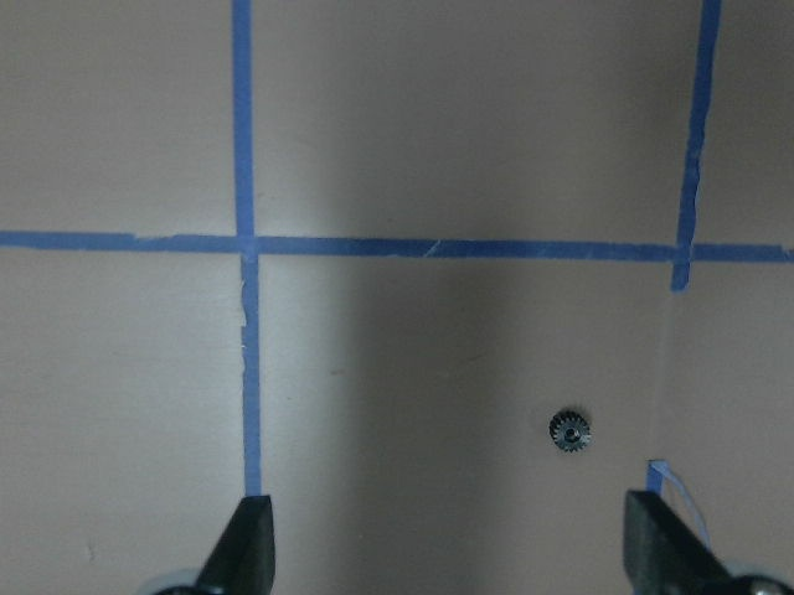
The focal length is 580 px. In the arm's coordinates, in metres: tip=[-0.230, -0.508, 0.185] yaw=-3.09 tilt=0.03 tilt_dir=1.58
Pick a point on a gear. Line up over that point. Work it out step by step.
Gear: pixel (568, 428)
Spot straight below the gripper: (424, 354)
Error right in the image ~ 0.083 m
Error up in the image ~ -0.044 m
Image right, in the arm's axes = (cos(yaw), sin(yaw)) = (cos(-3.09), sin(-3.09)) = (-0.999, -0.052)
Image up, in the arm's axes = (-sin(yaw), cos(yaw)) = (0.052, -0.999)
Move = error right * image right + error up * image up = 0.083 * (-0.999, -0.052) + (-0.044) * (0.052, -0.999) = (-0.085, 0.040) m
Target = tip + move = (-0.230, -0.508) + (-0.085, 0.040) = (-0.315, -0.468) m
Length of the move = sqrt((-0.085)**2 + 0.040**2) = 0.094 m
Lined up before moving (within 0.02 m)? 0.094 >= 0.02, so no
